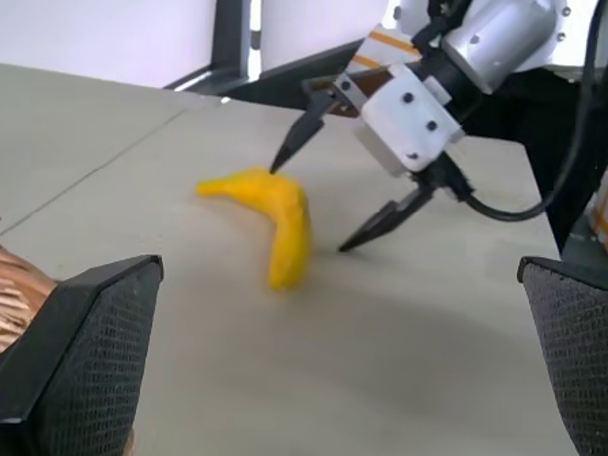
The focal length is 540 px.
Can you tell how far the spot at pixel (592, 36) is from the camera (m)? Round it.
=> 0.30
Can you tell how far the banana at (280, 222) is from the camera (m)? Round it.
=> 0.37
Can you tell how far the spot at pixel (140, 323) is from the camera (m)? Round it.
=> 0.09
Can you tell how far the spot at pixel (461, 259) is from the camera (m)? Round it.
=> 0.40
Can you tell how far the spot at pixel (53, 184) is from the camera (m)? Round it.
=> 0.45
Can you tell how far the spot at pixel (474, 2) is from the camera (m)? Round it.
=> 0.34
